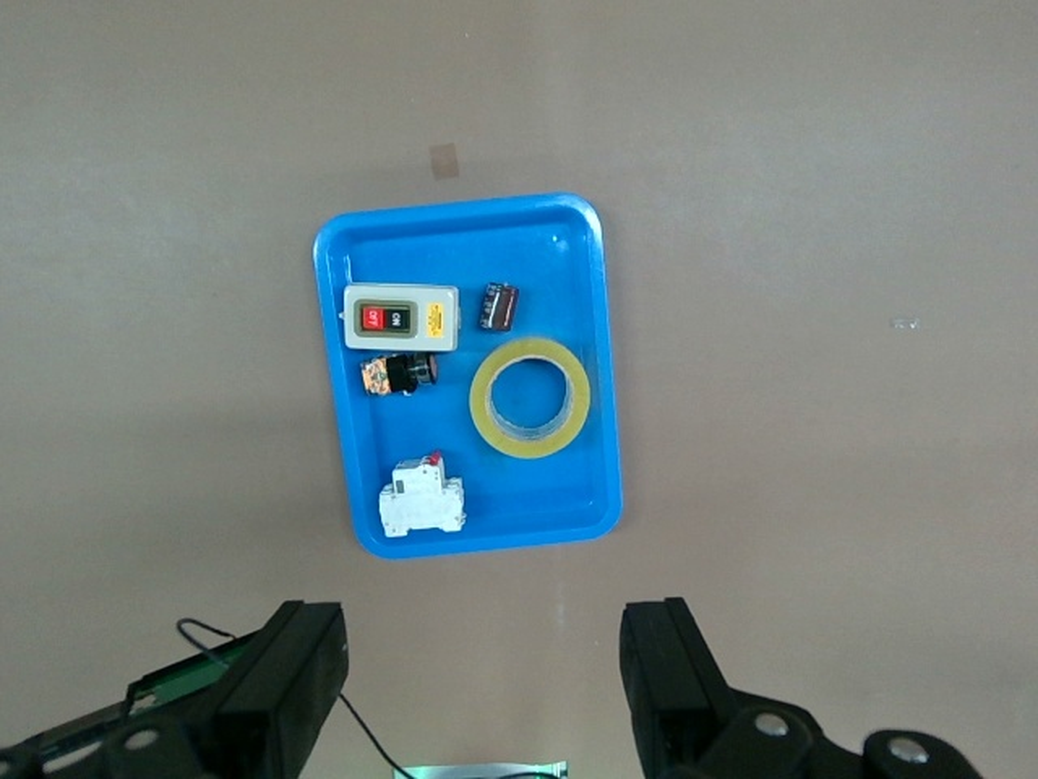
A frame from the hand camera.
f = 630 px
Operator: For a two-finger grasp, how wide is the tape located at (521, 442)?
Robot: 10.8 cm
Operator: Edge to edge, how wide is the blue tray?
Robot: 26.2 cm
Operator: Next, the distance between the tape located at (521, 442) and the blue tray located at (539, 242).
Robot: 19.0 cm
